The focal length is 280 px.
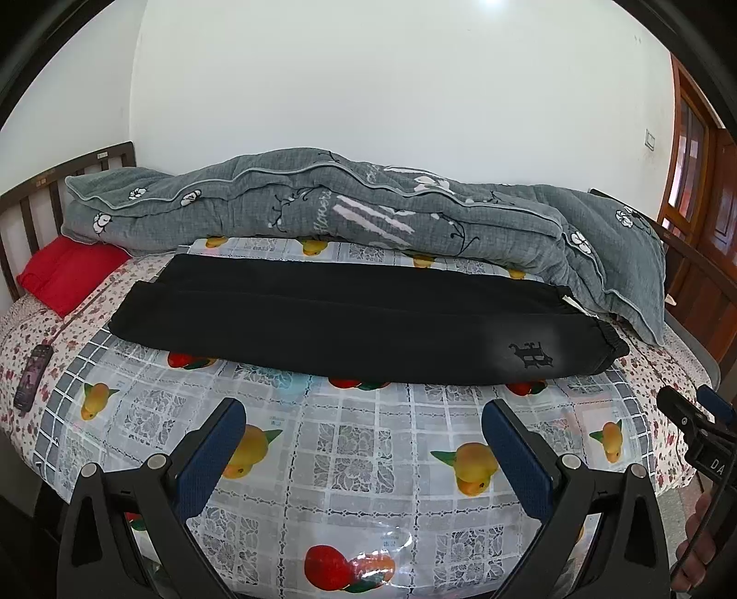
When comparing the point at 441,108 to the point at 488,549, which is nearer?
the point at 488,549

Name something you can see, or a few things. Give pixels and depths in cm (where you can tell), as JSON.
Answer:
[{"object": "glossy cover", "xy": [359, 452], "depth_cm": 26.9}, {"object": "phone", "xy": [32, 373]}, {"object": "red pillow", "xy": [69, 272]}, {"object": "rolled grey quilt", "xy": [323, 217], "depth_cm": 58.0}, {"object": "bed", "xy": [28, 350]}, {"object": "pants", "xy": [350, 323], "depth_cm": 40.5}]

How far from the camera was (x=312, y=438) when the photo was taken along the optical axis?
10.88 inches

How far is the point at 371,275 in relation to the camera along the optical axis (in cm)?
55.0

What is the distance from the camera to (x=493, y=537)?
0.200m

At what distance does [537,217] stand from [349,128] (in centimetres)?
59.2

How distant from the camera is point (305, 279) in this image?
1.694 feet

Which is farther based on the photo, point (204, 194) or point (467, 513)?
point (204, 194)

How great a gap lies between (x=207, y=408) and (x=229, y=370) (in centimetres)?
6.4

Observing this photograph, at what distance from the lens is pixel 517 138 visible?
0.688 meters

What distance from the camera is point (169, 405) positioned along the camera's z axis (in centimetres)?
27.6

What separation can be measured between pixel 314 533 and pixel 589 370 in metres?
0.458

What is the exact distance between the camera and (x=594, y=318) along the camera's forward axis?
1.430 feet

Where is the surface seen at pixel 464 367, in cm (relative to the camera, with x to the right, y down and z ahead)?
(13.3, 6.4, 35.7)

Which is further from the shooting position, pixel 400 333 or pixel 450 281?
pixel 450 281

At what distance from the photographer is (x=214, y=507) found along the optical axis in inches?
7.84

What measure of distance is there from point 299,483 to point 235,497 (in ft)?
0.218

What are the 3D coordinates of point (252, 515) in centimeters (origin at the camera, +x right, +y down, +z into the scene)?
(-10.4, 18.2, 20.3)
